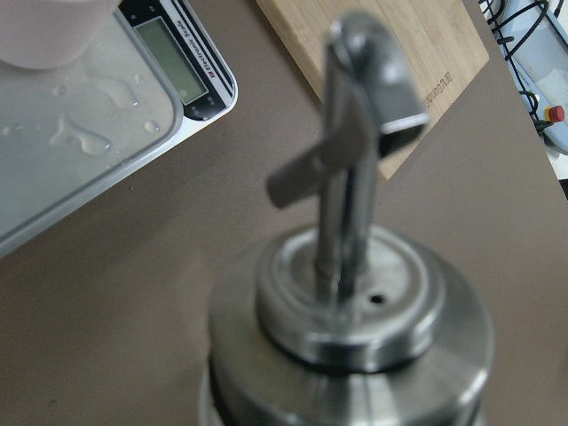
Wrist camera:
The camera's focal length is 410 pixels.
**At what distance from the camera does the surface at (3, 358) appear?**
21.8 cm

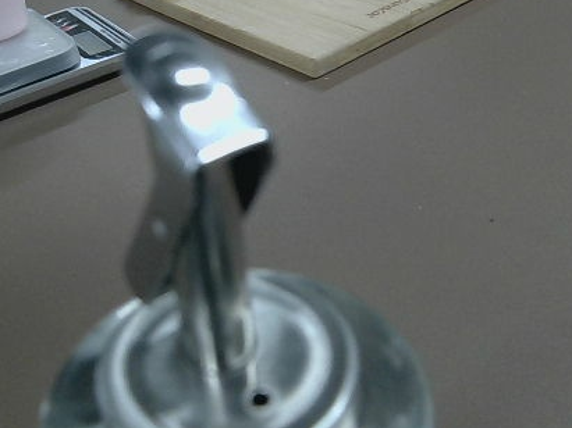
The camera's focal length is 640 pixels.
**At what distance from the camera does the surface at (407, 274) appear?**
33.1 cm

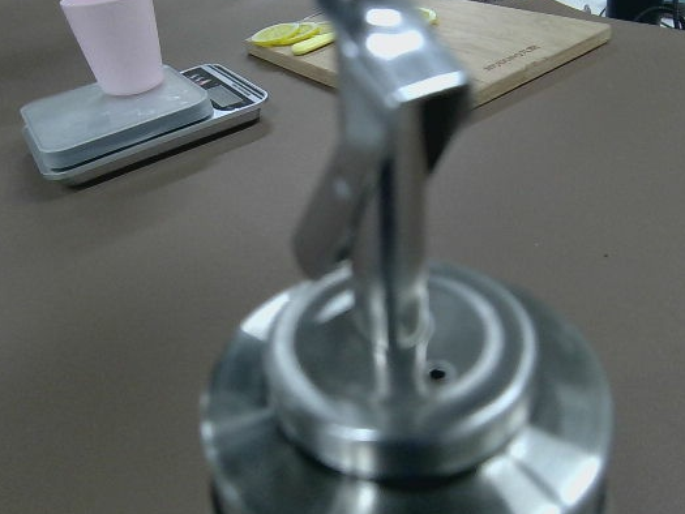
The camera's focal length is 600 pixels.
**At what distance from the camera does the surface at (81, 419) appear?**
30.0 cm

